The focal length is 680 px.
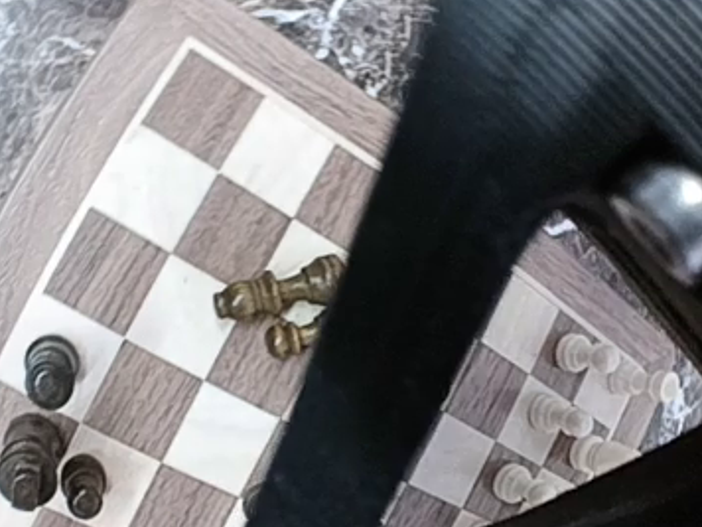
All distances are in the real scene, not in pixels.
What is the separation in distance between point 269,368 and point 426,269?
0.619 ft

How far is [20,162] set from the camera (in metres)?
0.212

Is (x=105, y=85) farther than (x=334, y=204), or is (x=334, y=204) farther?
(x=334, y=204)

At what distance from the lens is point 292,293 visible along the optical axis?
21.7 centimetres

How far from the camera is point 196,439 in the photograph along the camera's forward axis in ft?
0.697

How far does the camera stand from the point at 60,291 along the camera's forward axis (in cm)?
19.5

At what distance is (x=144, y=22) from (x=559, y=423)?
225 millimetres

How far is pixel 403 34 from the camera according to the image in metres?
0.272

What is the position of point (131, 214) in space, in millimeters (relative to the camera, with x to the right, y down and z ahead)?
(-69, -16, 205)

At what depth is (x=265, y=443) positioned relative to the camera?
0.729ft

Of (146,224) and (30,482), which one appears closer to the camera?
(30,482)

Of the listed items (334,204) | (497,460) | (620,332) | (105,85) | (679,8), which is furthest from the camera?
(620,332)

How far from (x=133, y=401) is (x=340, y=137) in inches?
4.44

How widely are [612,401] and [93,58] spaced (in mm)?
255

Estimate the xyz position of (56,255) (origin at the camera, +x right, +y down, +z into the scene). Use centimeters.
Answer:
(-9.1, -0.4, 19.5)

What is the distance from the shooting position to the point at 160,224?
0.684 feet

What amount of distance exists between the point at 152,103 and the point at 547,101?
0.633 ft

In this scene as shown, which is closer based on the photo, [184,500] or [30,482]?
[30,482]

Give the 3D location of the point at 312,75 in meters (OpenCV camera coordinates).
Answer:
(-0.013, -0.065, 0.229)

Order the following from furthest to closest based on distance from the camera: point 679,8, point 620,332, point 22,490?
point 620,332
point 22,490
point 679,8

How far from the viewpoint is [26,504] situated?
14.5cm

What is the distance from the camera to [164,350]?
20.9cm

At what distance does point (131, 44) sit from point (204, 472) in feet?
0.468
